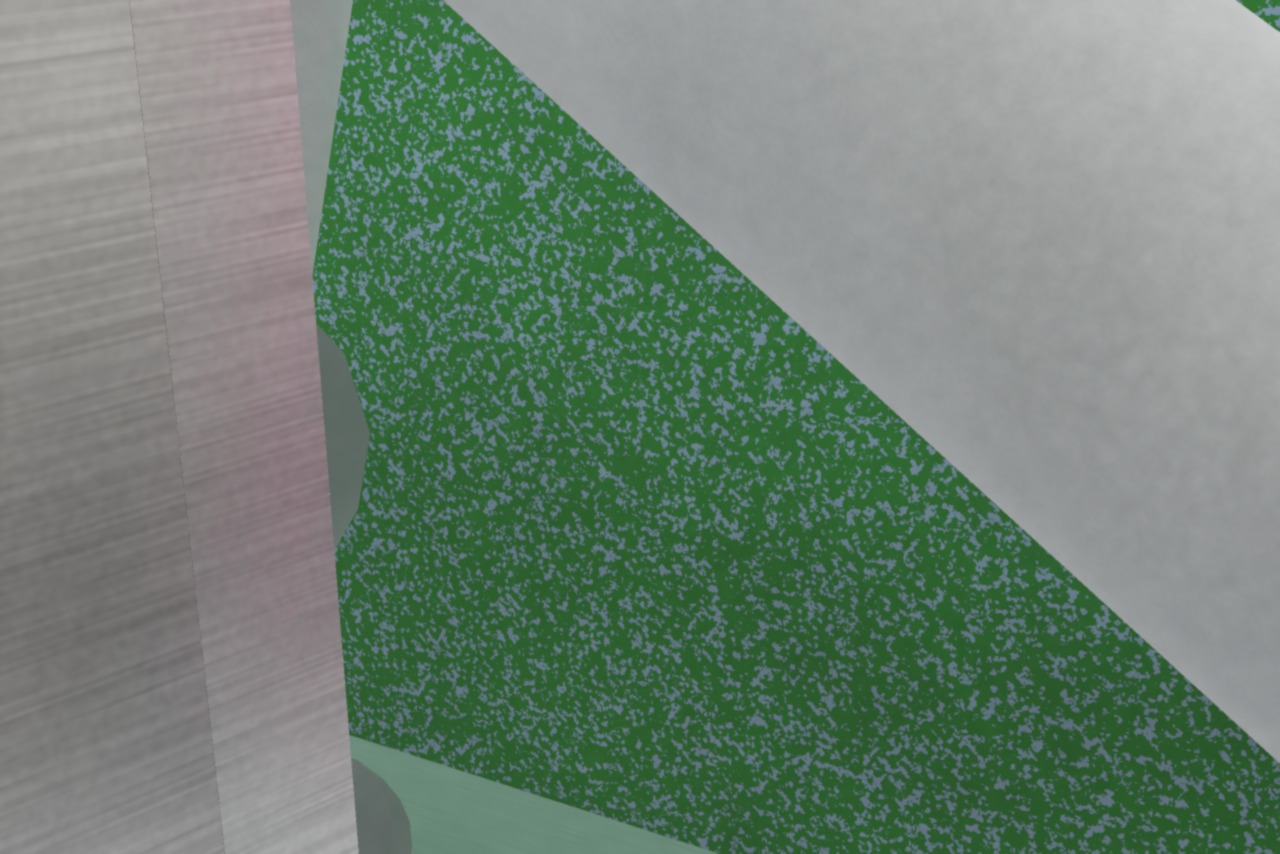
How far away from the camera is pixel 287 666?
142 millimetres

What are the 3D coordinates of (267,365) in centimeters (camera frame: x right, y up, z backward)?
(-2.7, 0.5, -13.3)

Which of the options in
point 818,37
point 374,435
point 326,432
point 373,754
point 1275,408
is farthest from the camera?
point 374,435

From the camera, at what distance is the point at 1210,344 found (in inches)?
7.33

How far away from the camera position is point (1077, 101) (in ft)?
0.643

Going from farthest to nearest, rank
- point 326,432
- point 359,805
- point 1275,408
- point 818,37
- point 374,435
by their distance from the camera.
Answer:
point 374,435 → point 359,805 → point 326,432 → point 818,37 → point 1275,408

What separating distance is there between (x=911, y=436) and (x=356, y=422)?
21.9 centimetres

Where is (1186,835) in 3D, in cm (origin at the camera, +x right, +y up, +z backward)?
(16.6, -12.4, -54.9)

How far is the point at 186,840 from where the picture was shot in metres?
0.125

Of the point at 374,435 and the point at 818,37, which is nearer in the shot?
the point at 818,37

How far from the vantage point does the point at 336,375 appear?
0.381m

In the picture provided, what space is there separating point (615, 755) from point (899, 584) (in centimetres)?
14.2

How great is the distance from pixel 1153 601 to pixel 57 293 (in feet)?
0.435

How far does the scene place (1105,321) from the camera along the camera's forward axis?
192mm

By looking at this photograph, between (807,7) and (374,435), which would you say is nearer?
(807,7)

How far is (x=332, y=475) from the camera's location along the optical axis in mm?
367

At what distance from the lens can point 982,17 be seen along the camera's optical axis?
7.92 inches

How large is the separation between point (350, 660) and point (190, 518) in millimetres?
592

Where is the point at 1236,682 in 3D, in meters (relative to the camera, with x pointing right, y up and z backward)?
(0.065, -0.028, -0.197)

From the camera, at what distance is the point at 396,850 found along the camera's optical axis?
15.16 inches

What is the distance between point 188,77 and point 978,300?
0.338 feet

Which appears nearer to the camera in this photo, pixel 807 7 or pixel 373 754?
pixel 807 7

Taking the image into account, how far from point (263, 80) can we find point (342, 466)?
0.825 ft
